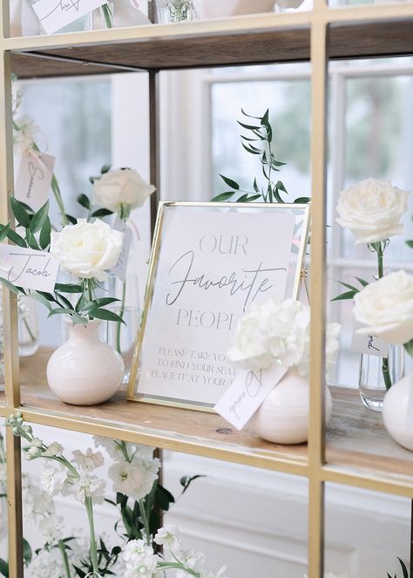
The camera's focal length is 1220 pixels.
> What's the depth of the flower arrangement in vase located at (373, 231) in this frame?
Approximately 1.39 m
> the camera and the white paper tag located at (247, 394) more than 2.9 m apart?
No
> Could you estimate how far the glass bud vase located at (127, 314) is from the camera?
Approximately 1.61 m
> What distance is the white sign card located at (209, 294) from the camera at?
Approximately 1.49 m
